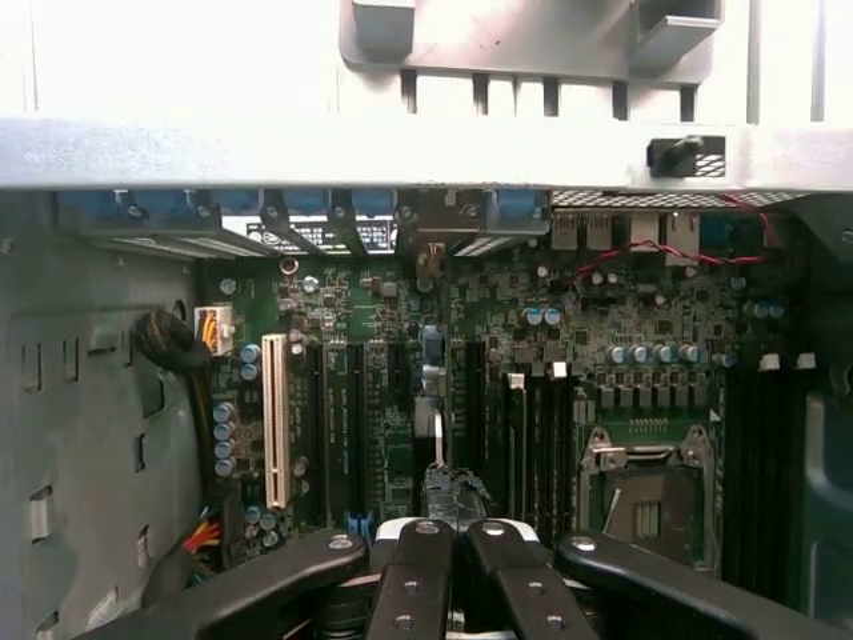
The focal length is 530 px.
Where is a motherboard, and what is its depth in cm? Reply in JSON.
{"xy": [564, 366], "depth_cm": 26.1}
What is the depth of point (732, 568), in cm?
28.9
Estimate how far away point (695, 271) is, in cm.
27.0
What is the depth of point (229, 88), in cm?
27.8
